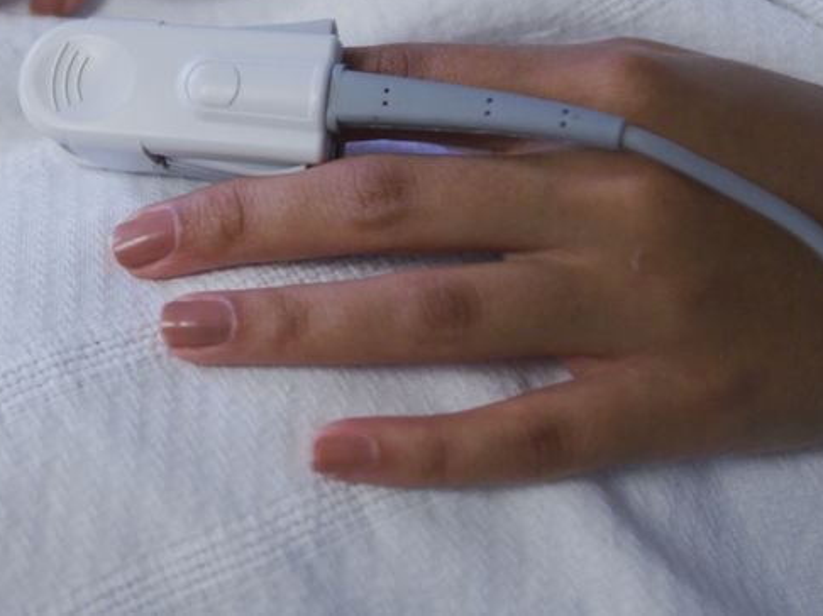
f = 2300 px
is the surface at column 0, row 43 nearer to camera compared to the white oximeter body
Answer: nope
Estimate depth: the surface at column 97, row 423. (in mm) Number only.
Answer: 375
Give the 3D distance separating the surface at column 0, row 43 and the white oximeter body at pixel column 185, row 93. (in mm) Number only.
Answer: 72
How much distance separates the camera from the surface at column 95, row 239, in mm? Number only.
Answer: 402
